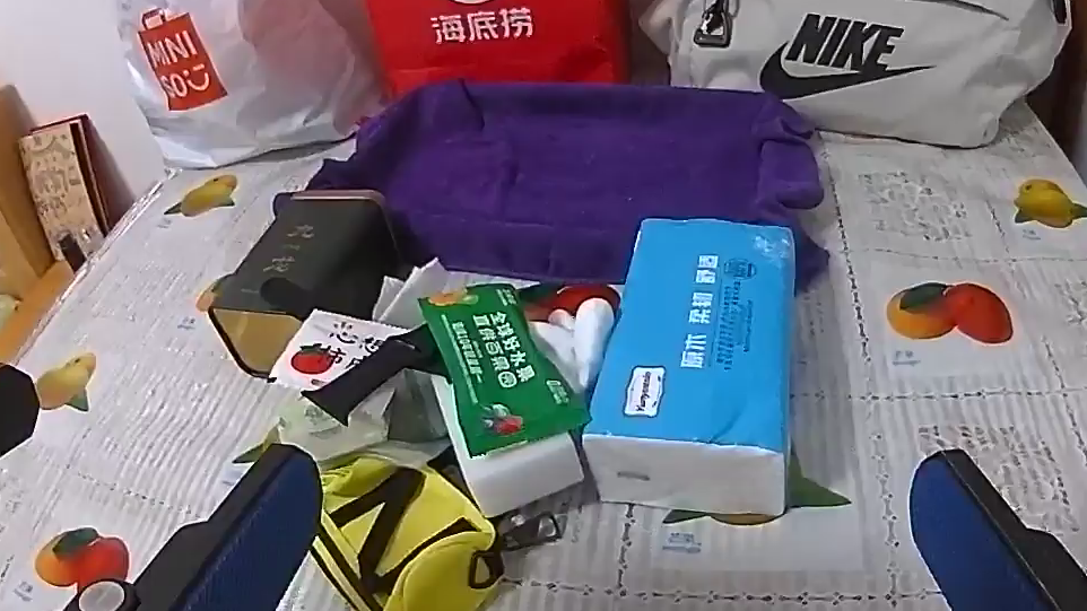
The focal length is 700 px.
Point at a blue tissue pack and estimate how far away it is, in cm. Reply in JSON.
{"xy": [693, 389], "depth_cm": 29.7}
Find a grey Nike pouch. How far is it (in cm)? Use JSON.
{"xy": [881, 32], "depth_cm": 51.2}
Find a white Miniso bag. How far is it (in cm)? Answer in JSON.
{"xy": [241, 67], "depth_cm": 53.5}
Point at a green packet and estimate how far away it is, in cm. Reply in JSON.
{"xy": [511, 393], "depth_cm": 31.0}
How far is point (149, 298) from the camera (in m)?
0.474
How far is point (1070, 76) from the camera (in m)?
0.642
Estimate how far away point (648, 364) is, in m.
0.311
